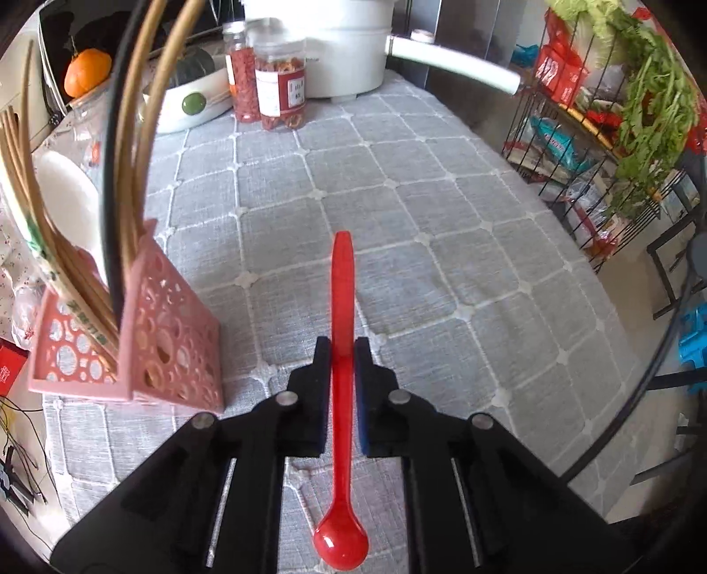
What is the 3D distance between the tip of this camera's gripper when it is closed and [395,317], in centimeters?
6.5

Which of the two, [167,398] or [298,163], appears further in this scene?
[298,163]

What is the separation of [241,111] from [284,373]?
32.7 centimetres

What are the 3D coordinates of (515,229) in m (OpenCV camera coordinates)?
(0.175, -0.048, 0.230)

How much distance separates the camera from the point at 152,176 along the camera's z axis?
0.252 meters

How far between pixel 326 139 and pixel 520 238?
0.236 m

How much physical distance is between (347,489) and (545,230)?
29.5 centimetres

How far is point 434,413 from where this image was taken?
72 mm

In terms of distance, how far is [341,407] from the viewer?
4.69 inches

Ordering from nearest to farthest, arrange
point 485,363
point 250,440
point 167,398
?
point 250,440
point 167,398
point 485,363

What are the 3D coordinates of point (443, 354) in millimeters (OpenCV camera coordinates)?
(69, 52, 169)

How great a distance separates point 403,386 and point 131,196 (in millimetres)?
174

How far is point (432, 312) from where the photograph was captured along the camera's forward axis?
18.6 centimetres

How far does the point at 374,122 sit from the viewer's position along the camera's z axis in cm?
31.0

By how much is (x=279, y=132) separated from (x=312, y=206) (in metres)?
0.140

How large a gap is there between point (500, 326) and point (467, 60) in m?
0.363

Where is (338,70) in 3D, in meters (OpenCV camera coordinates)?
(-0.004, -0.279, 0.288)

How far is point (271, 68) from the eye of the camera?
219mm

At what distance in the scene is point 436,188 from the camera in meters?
0.253

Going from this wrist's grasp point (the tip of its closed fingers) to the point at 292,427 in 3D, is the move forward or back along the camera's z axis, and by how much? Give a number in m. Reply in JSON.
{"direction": "back", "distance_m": 0.059}

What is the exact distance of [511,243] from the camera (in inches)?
8.69

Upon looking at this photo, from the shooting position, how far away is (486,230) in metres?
0.228

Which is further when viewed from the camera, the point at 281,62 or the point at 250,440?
the point at 281,62

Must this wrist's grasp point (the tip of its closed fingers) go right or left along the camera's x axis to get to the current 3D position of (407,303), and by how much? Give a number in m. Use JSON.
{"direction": "right", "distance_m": 0.047}

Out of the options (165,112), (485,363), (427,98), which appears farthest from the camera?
(427,98)

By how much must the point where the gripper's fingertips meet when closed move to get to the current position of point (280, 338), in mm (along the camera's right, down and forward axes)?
(-40, 5, 42)

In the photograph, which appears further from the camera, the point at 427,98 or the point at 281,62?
the point at 427,98
